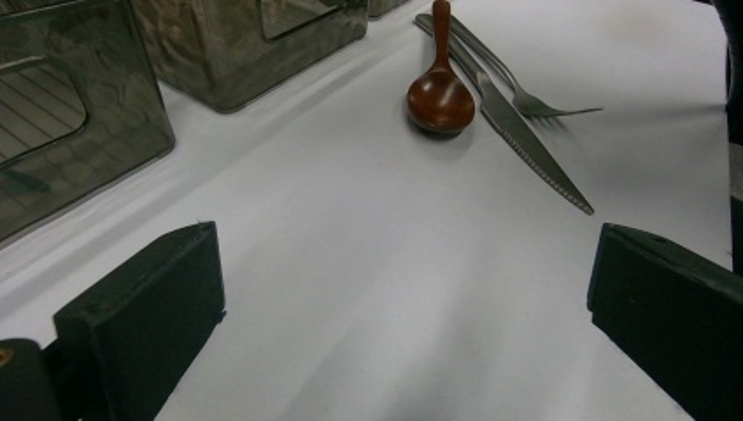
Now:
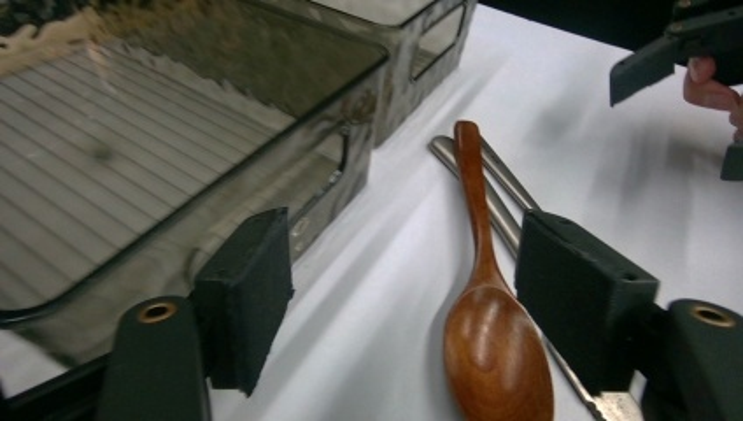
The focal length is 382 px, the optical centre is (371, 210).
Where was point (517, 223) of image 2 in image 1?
[472, 58]
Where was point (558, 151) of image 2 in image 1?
[515, 31]
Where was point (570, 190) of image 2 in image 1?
[518, 50]
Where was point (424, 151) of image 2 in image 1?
[411, 25]
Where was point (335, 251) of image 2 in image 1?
[342, 64]
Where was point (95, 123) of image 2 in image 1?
out of view
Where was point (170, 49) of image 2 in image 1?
out of view
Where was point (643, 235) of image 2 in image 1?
[569, 74]
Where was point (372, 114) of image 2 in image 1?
out of view
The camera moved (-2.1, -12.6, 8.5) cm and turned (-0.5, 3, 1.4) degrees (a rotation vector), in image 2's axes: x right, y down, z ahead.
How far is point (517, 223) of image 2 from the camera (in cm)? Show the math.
Match in image 1: (472, 58)
Lens distortion: small
With the camera's turn undone = (472, 58) rotated by (0.5, -3, -1.4) degrees = (447, 54)
Disparity in y = 54 − 223 = -169 px
Pixels from centre = 54 − 210 = -156 px
Depth = (focal length × move down − pixels from centre × move ahead) ÷ disparity = (382 × (-12.6) − (-156) × 8.5) ÷ (-169) = (-4813.2 − (-1326)) ÷ (-169) = -3487.2 ÷ (-169) = 20.6 cm
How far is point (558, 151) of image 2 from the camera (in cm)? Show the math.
Match in image 1: (515, 31)
Lens distortion: small
With the camera's turn undone = (515, 31) rotated by (0.5, -3, -1.4) degrees = (489, 27)
Disparity in y = 27 − 151 = -124 px
Pixels from centre = 27 − 210 = -183 px
Depth = (focal length × move down − pixels from centre × move ahead) ÷ disparity = (382 × (-12.6) − (-183) × 8.5) ÷ (-124) = (-4813.2 − (-1555.5)) ÷ (-124) = -3257.7 ÷ (-124) = 26.3 cm
